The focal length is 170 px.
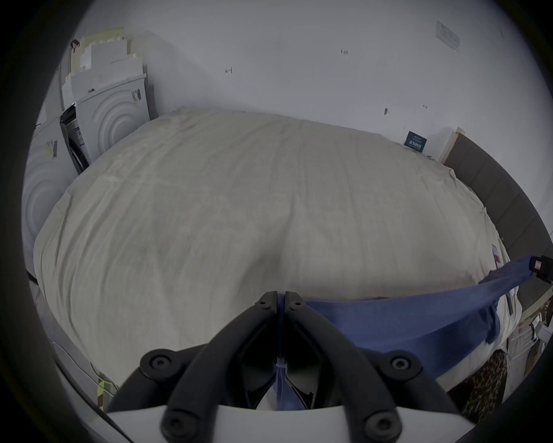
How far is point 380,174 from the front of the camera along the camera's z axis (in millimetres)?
482

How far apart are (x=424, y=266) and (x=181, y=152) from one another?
714mm

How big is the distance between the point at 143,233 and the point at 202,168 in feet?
0.72

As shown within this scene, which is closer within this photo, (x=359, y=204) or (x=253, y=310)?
(x=253, y=310)

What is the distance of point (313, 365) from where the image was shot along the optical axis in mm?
60

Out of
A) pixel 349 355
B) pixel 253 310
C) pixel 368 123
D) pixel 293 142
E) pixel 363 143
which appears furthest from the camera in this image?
pixel 368 123

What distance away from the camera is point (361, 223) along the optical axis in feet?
1.07

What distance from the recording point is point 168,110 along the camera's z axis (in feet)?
3.01

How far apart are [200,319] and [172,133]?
715 mm

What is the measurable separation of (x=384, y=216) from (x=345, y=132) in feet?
2.00

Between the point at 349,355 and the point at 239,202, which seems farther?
the point at 239,202

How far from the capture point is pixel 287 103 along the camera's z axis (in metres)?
0.85

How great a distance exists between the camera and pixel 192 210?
30.6 centimetres

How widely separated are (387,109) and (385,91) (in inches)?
4.74

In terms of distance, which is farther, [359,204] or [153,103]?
[153,103]

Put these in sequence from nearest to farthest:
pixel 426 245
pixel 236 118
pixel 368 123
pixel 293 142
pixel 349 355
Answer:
pixel 349 355
pixel 426 245
pixel 293 142
pixel 236 118
pixel 368 123

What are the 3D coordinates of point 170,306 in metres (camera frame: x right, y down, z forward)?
(-0.151, 0.120, 0.192)

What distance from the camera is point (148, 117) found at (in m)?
0.83

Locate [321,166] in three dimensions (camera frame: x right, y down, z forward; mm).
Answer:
(128, -157, 456)

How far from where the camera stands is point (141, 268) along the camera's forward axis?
21.9 centimetres

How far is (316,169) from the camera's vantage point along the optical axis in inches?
17.26

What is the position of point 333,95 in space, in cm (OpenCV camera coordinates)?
(32.4, -72.7, 77.2)

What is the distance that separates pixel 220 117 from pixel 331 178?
0.67m
